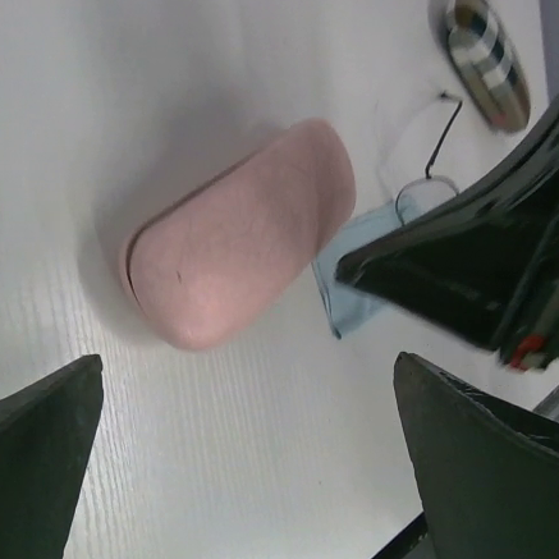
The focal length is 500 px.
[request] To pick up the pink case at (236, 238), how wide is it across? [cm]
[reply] Close to 6.1cm.
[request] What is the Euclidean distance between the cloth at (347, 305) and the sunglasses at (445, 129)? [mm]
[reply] Around 217mm.
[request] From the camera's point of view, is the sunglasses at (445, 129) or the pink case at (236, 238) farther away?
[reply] It's the sunglasses.
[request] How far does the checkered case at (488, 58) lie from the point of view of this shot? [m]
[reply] The depth is 0.429m.
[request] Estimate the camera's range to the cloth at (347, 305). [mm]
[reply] Roughly 334mm.
